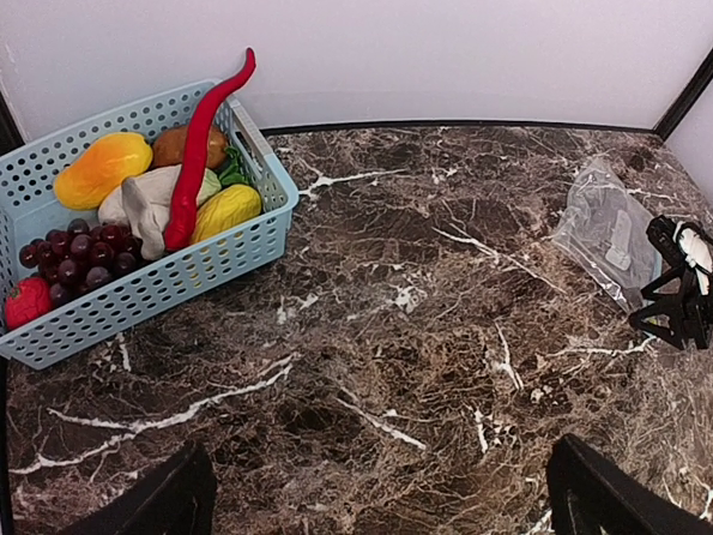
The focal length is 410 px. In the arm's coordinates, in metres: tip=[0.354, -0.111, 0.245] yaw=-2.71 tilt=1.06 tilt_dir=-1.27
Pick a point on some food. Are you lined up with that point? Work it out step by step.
Food: pixel (118, 156)
Going straight down, the gripper lands at: (319, 493)
Offset right in the image: about -0.221 m
Offset up in the image: about 0.264 m
Image right, in the arm's axes = (cos(yaw), sin(yaw)) = (cos(-2.71), sin(-2.71)) = (-0.908, -0.418)
Image up, in the arm's axes = (-sin(yaw), cos(yaw)) = (0.418, -0.908)
Move = offset right * image right + offset up * image up = -0.221 * (-0.908, -0.418) + 0.264 * (0.418, -0.908) = (0.311, -0.147) m
Goal = tip + move = (0.354, -0.111) + (0.311, -0.147) = (0.665, -0.258) m
Distance to move = sqrt(0.311^2 + (-0.147)^2) = 0.344 m
Lined up (within 0.02 m)? 0.344 >= 0.02, so no
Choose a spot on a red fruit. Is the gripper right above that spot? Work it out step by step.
Red fruit: pixel (28, 301)
Going straight down, the gripper lands at: (319, 493)
Offset right in the image: about -0.248 m
Offset up in the image: about 0.101 m
Image right, in the arm's axes = (cos(yaw), sin(yaw)) = (cos(-2.71), sin(-2.71)) = (-0.908, -0.418)
Image up, in the arm's axes = (-sin(yaw), cos(yaw)) = (0.418, -0.908)
Move = offset right * image right + offset up * image up = -0.248 * (-0.908, -0.418) + 0.101 * (0.418, -0.908) = (0.267, 0.012) m
Goal = tip + move = (0.354, -0.111) + (0.267, 0.012) = (0.621, -0.099) m
Distance to move = sqrt(0.267^2 + 0.012^2) = 0.267 m
Lined up (within 0.02 m)? 0.267 >= 0.02, so no
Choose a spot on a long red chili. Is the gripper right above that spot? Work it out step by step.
Long red chili: pixel (180, 229)
Going straight down, the gripper lands at: (319, 493)
Offset right in the image: about -0.129 m
Offset up in the image: about 0.184 m
Image right, in the arm's axes = (cos(yaw), sin(yaw)) = (cos(-2.71), sin(-2.71)) = (-0.908, -0.418)
Image up, in the arm's axes = (-sin(yaw), cos(yaw)) = (0.418, -0.908)
Move = offset right * image right + offset up * image up = -0.129 * (-0.908, -0.418) + 0.184 * (0.418, -0.908) = (0.194, -0.113) m
Goal = tip + move = (0.354, -0.111) + (0.194, -0.113) = (0.548, -0.224) m
Distance to move = sqrt(0.194^2 + (-0.113)^2) = 0.225 m
Lined up (within 0.02 m)? 0.225 >= 0.02, so no
